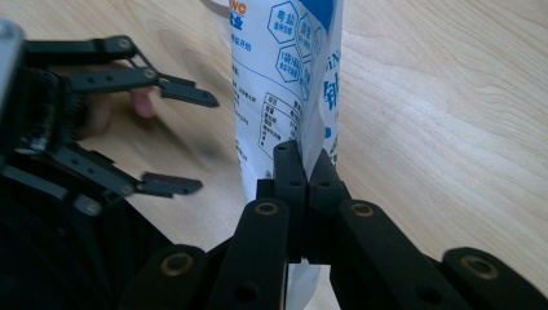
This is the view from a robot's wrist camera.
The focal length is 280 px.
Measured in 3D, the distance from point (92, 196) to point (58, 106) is 6 cm.
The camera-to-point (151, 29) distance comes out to 26 cm.
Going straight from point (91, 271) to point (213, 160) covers 18 cm.
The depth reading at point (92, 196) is 17 cm.
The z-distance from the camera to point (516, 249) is 24 cm.
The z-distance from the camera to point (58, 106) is 16 cm.
